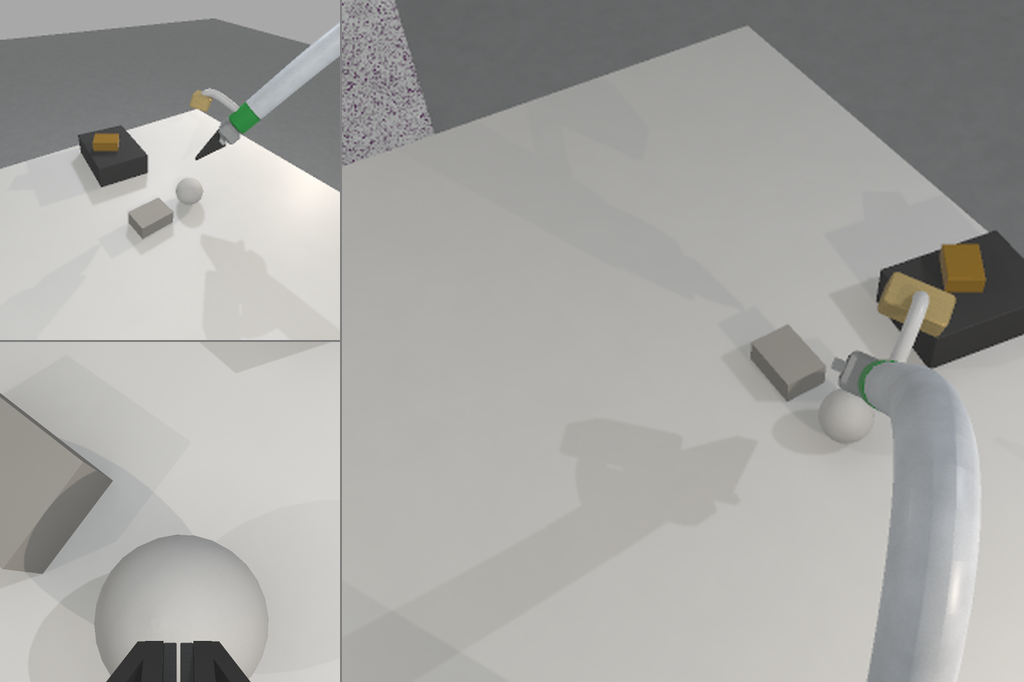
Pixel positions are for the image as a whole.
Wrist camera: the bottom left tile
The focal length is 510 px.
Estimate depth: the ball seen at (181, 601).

about 5.6 inches

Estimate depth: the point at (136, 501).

about 8.4 inches

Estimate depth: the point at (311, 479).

about 7.7 inches

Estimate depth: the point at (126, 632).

about 5.8 inches

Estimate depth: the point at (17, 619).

about 8.6 inches

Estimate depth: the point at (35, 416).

about 9.2 inches

